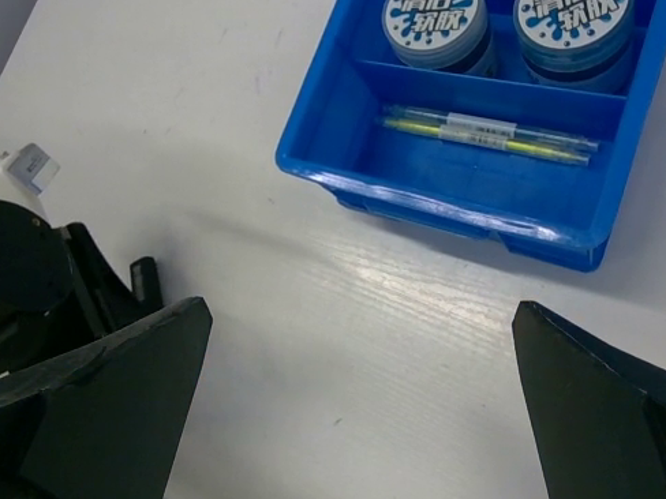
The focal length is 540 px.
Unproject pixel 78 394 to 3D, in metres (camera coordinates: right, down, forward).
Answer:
(-0.041, 0.024, 0.091)

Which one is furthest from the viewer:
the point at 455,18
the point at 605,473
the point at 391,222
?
the point at 391,222

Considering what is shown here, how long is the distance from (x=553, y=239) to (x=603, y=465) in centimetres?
17.9

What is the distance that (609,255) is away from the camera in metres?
0.311

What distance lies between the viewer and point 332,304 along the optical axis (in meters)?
0.386

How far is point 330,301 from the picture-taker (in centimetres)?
38.7

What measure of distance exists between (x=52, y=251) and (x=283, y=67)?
0.867 feet

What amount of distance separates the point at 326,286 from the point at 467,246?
0.106m

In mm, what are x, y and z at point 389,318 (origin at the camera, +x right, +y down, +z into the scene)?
(39, 47, 364)

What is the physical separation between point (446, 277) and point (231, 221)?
0.617ft

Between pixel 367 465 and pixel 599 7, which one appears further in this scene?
pixel 367 465

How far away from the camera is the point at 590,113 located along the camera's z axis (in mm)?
295

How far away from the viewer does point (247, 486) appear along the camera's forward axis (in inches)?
15.02

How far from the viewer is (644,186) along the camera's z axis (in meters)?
0.311

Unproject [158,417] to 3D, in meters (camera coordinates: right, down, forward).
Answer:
(-0.038, 0.037, 0.122)

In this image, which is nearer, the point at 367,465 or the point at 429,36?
the point at 429,36

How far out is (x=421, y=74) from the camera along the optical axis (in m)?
0.334

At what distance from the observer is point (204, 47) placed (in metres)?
0.512

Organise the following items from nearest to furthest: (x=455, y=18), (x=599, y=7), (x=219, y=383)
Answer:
(x=599, y=7) < (x=455, y=18) < (x=219, y=383)

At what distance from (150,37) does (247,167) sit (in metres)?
0.207

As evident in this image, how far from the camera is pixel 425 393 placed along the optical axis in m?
0.341

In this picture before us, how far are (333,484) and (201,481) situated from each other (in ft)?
0.353

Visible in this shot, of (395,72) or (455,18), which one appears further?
(395,72)
